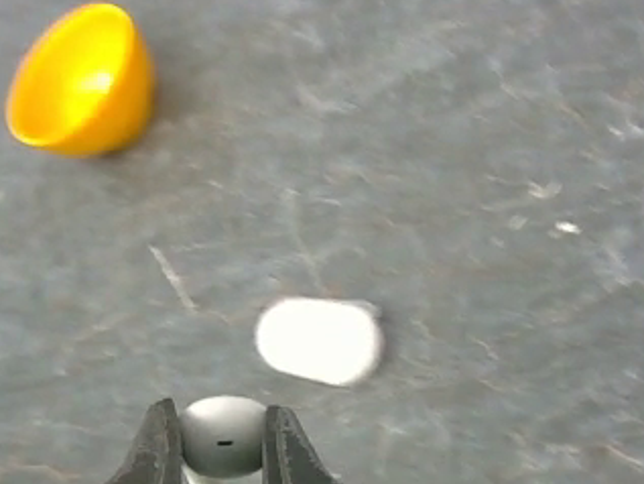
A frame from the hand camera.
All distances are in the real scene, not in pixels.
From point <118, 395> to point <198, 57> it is 24.8cm.
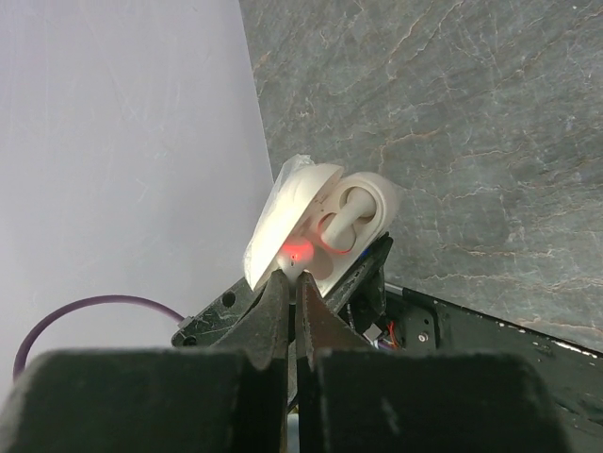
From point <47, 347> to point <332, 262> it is 61.6cm.
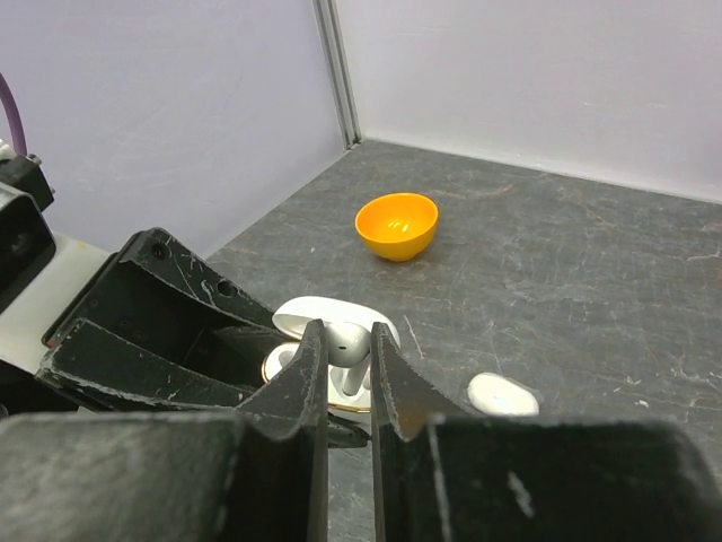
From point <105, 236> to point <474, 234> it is 53.8cm.
